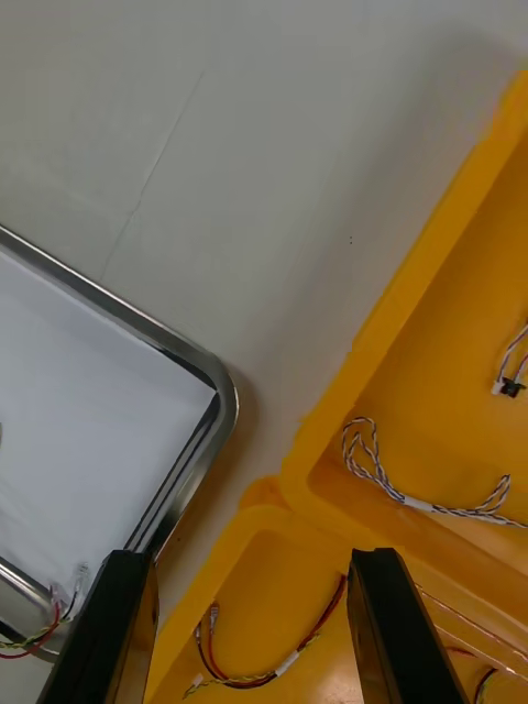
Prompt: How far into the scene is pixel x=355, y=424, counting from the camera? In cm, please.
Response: It's 28.8 centimeters away.

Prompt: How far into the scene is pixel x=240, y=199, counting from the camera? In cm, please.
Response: It's 29.2 centimeters away.

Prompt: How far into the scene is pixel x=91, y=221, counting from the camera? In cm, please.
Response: It's 30.5 centimeters away.

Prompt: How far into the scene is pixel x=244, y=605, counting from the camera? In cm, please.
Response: It's 31.7 centimeters away.

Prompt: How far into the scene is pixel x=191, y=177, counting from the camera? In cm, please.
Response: It's 29.4 centimeters away.

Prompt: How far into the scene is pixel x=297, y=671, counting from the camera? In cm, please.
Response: It's 31.7 centimeters away.

